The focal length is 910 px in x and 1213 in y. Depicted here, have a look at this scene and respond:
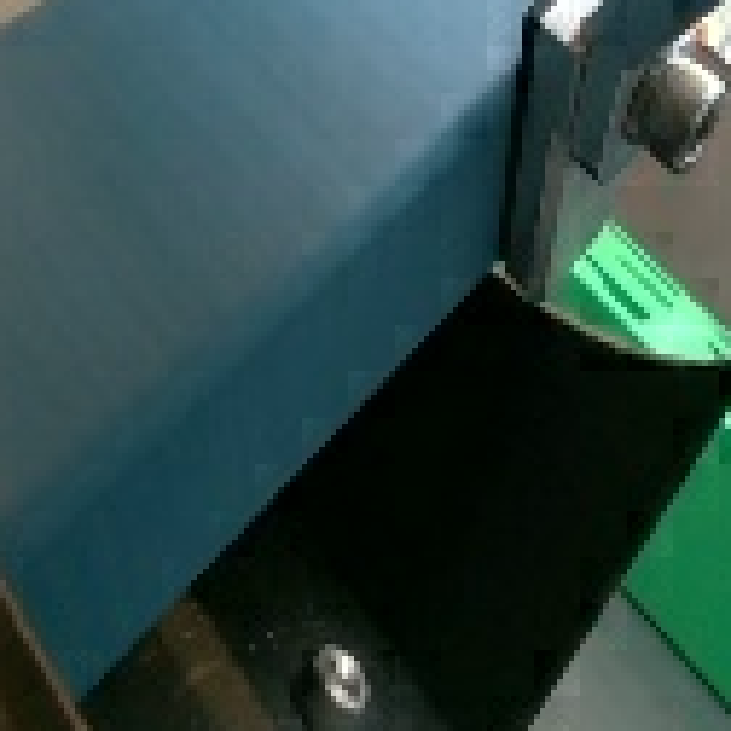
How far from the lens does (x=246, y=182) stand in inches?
3.95

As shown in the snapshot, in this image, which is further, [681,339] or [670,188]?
[670,188]

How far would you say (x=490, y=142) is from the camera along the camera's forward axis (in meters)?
0.113

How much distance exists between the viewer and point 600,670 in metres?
0.231

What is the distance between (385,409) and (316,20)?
0.203ft

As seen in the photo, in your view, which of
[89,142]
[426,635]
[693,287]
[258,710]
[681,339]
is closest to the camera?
[89,142]

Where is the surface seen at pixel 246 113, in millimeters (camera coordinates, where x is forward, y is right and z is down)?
(105, -14, -22)

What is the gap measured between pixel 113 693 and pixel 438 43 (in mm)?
74

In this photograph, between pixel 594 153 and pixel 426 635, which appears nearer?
pixel 594 153

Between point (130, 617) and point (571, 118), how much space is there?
67 millimetres

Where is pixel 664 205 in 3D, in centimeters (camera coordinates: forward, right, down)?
(55.6, 18.6, -7.5)

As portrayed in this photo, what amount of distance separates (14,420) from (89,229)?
0.018 m

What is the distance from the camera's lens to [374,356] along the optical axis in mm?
115

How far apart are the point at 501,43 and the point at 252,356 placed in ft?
0.149

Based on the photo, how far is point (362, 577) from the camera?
6.43 inches

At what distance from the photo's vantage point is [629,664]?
0.245m

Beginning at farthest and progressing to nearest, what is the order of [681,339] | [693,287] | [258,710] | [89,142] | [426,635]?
1. [693,287]
2. [681,339]
3. [426,635]
4. [258,710]
5. [89,142]

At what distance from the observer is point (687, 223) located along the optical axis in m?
0.551

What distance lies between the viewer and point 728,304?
1.762ft

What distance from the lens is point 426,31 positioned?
0.368 feet

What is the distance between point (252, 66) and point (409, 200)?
23mm

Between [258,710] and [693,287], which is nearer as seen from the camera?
[258,710]

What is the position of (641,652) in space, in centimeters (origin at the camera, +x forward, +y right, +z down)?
(25.5, 7.7, 6.0)
